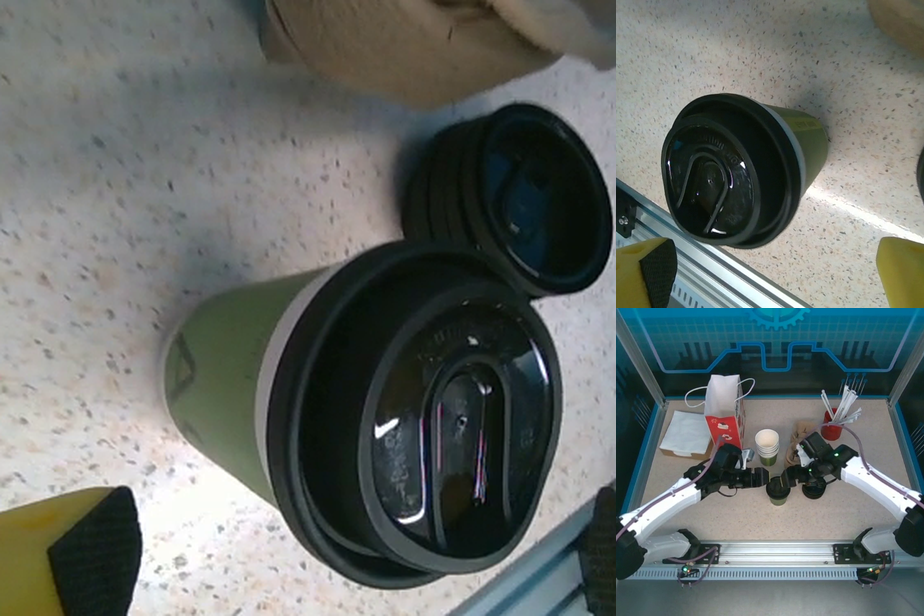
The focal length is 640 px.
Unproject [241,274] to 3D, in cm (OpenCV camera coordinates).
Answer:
(-2.6, -1.4, 26.1)

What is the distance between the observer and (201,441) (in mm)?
211

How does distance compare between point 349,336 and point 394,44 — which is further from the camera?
point 394,44

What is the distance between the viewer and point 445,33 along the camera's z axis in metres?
0.19

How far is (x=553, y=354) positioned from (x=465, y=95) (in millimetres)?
116

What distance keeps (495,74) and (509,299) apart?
0.10 meters

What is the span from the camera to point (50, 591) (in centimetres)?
7.1

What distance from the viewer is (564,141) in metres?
0.29

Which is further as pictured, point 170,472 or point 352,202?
point 352,202

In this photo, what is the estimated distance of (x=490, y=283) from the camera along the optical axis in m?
0.15

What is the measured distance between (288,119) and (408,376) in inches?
6.44

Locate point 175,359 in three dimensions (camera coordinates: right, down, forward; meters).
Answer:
(-0.045, 0.018, 0.226)

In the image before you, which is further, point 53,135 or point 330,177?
point 330,177

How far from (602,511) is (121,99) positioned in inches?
8.26

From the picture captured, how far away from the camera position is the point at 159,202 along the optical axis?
0.792 ft

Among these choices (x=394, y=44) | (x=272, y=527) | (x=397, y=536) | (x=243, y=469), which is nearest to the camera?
(x=397, y=536)

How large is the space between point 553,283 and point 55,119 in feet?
0.67

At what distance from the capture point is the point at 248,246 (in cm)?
26.2

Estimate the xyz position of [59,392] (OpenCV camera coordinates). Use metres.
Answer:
(-0.084, 0.028, 0.223)

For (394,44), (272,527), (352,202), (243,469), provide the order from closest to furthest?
(243,469) → (394,44) → (272,527) → (352,202)

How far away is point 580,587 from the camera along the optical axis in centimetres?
39.2

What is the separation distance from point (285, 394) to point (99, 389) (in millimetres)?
112

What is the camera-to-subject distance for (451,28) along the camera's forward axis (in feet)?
0.61
